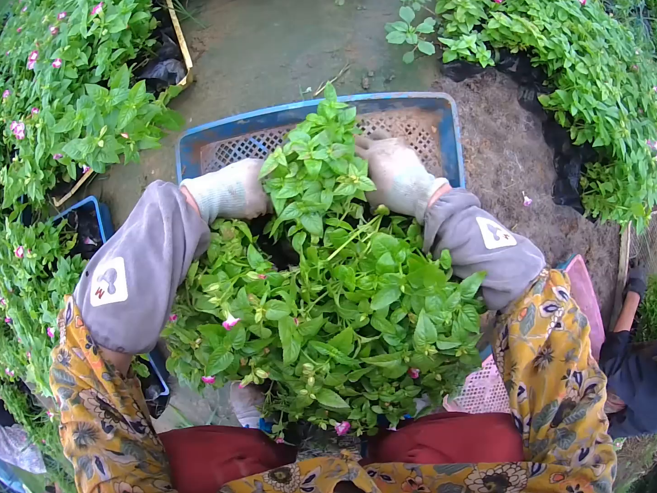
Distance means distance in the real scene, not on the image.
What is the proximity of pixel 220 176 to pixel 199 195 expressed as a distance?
3.2 centimetres

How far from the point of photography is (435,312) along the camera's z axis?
9.47 inches

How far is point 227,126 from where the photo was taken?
1.210 ft

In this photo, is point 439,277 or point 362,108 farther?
point 362,108

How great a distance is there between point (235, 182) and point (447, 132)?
0.970 feet

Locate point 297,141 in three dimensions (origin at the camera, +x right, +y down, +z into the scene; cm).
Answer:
(-3.2, -10.5, 26.6)

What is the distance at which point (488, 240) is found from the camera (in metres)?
0.256

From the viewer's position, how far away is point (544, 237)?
0.454 meters

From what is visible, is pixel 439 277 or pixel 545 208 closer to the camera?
pixel 439 277

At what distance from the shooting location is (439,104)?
337mm

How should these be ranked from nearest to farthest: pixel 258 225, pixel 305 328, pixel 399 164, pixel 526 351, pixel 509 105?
pixel 526 351
pixel 305 328
pixel 399 164
pixel 258 225
pixel 509 105

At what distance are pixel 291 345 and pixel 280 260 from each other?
0.477 feet

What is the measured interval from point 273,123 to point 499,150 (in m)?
0.396

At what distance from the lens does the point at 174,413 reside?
1.719 ft

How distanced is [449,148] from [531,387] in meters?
0.328

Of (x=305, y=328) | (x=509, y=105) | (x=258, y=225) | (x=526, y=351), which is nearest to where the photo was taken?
(x=526, y=351)

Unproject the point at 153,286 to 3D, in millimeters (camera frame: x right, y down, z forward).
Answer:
(-157, 36, 214)

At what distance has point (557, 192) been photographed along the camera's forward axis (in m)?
0.415

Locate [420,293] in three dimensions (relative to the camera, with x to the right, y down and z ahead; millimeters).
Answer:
(83, 43, 243)

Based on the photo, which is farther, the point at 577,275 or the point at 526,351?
the point at 577,275

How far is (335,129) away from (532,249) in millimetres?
245

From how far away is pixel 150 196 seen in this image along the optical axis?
242 mm

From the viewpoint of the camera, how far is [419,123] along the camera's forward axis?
382 mm
